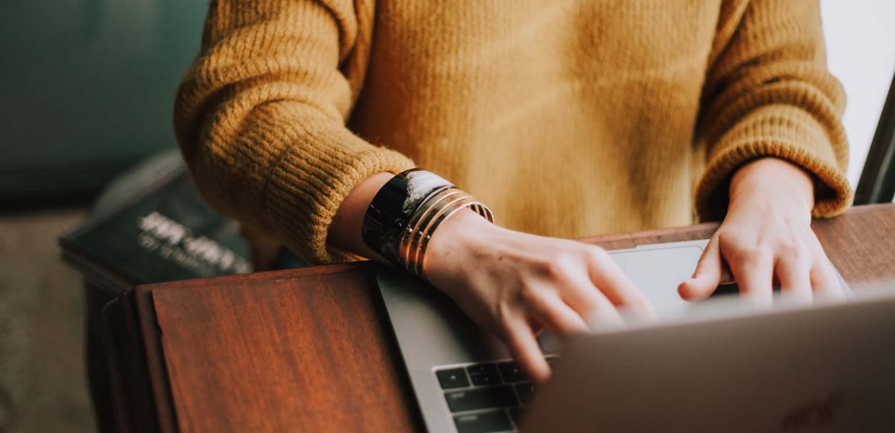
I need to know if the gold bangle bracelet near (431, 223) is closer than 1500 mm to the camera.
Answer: Yes
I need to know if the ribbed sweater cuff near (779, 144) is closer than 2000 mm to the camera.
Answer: Yes
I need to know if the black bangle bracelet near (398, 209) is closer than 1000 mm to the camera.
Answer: Yes
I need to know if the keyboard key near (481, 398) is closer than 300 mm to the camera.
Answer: No
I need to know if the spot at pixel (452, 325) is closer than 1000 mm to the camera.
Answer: Yes
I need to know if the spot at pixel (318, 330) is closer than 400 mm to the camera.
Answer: No
